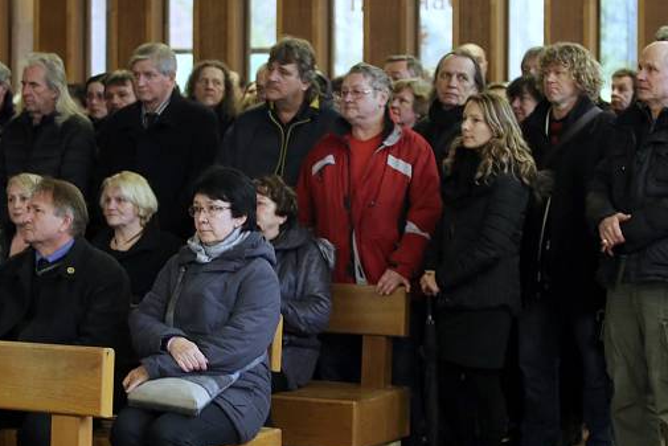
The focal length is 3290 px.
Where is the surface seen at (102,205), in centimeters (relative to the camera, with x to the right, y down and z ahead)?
(-91, -7, 1290)

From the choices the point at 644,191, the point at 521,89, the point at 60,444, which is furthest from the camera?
the point at 521,89

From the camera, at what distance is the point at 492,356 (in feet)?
42.2

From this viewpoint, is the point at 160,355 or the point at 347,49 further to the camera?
the point at 347,49

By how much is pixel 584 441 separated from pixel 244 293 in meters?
4.80

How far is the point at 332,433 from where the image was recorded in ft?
41.3

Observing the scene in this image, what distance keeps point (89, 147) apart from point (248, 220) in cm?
426

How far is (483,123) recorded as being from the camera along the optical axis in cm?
1289

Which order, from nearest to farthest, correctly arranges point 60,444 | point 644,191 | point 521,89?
point 60,444 < point 644,191 < point 521,89

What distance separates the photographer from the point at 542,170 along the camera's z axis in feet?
44.8

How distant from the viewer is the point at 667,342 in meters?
12.2

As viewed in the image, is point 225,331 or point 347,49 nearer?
point 225,331

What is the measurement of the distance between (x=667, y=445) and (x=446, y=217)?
149cm

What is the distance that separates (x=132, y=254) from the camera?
12.9 m

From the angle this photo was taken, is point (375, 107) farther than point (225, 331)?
Yes

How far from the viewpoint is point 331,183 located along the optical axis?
13.6 m

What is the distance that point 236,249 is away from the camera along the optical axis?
11.3m

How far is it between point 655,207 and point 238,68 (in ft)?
41.0

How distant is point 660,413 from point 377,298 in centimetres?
138

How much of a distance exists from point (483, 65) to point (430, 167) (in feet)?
6.88

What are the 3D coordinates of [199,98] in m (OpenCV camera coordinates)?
(-0.72, -0.66, 17.47)

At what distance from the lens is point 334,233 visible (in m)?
13.7

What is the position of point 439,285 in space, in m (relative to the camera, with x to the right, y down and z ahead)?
(0.42, 0.24, 12.98)
